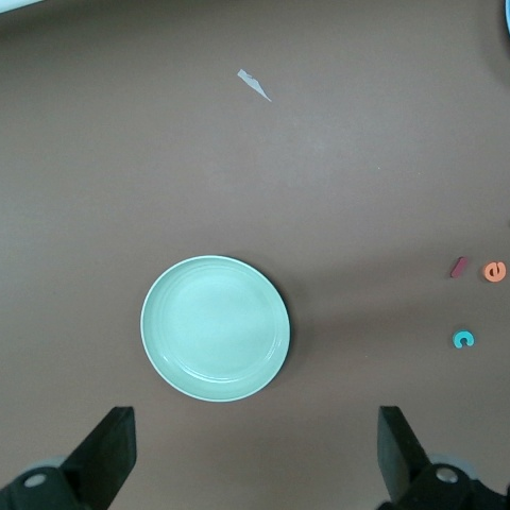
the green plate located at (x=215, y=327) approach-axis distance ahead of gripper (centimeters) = 39
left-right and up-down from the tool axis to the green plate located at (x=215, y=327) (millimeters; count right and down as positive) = (-83, 63)
